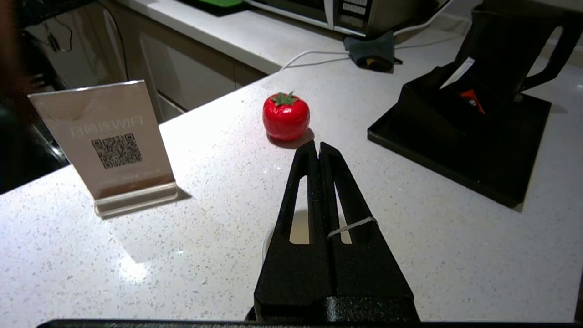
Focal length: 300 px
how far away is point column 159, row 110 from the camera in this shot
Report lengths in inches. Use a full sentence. The camera sees point column 159, row 110 at a depth of 54.7 inches.
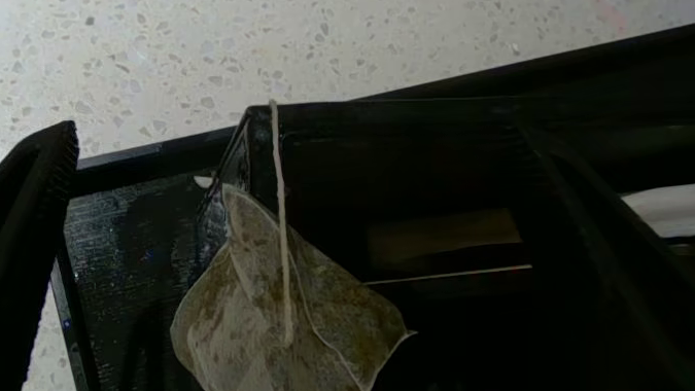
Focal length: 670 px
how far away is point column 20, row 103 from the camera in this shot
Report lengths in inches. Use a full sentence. The camera sees point column 20, row 103 at a depth of 7.7 inches.
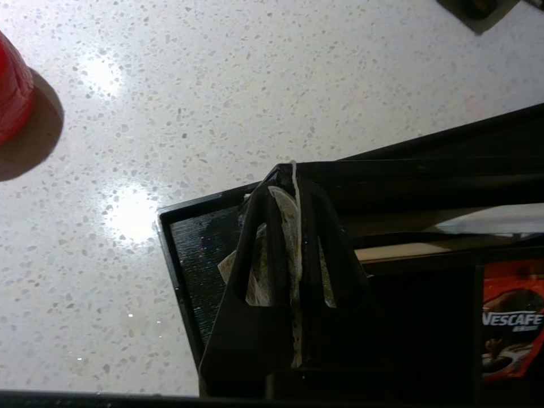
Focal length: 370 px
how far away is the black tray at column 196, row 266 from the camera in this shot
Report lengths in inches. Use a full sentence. The camera sees the black tray at column 196, row 266 at a depth of 8.3 inches.
